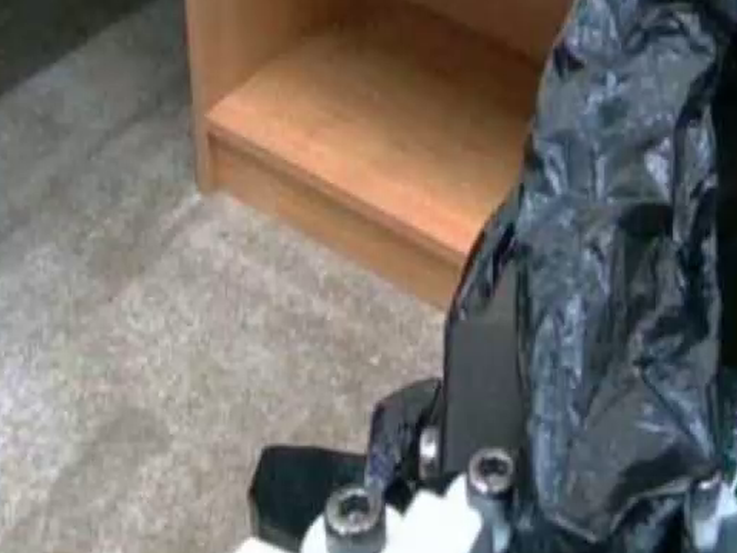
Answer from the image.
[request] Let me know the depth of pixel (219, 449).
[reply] roughly 53.5 centimetres
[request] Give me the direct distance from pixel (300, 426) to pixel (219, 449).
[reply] roughly 6.0 centimetres
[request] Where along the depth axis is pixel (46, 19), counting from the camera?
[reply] roughly 86.4 centimetres
